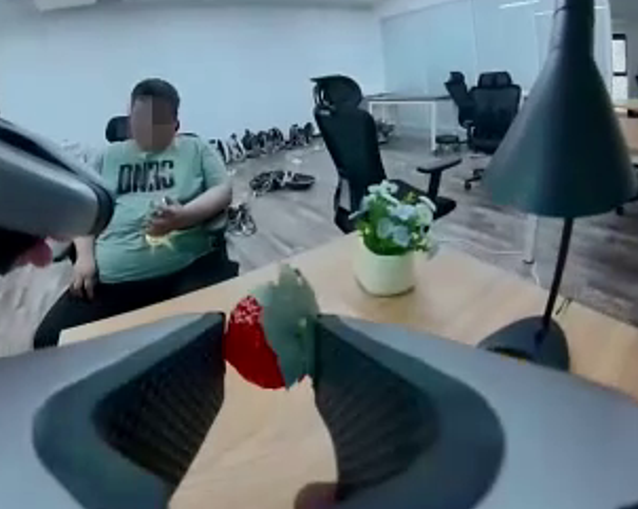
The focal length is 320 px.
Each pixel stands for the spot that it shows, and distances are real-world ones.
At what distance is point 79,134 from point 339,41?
492.9cm

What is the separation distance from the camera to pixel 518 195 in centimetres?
24.8

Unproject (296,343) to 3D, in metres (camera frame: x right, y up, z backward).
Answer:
(-0.007, -0.029, -0.108)

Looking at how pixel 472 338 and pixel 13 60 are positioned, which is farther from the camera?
pixel 13 60

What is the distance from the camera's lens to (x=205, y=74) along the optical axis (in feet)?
14.370

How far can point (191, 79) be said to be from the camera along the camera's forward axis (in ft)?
14.043

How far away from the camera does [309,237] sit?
8.166 feet

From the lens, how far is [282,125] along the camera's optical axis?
5.337 metres

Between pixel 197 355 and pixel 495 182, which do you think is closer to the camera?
pixel 197 355

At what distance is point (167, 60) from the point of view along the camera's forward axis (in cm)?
397.7

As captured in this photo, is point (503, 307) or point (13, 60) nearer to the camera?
point (503, 307)

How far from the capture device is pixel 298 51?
4.918m

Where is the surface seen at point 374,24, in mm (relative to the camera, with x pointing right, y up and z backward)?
(1285, 4554, -5310)

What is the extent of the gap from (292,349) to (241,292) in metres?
0.554

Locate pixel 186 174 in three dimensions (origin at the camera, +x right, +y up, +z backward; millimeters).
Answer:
(-485, 280, -1074)

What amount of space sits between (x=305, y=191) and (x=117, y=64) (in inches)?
140.12

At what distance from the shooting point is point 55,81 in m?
3.203

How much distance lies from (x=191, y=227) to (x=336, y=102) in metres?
0.841

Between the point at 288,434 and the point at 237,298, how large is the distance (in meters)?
0.299

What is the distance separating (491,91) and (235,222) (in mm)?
2849

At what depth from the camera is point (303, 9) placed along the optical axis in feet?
15.267

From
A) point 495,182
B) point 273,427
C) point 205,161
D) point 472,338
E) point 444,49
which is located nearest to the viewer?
point 495,182

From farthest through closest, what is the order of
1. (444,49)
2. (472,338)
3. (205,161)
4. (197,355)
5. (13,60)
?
(444,49) > (13,60) > (205,161) > (472,338) > (197,355)
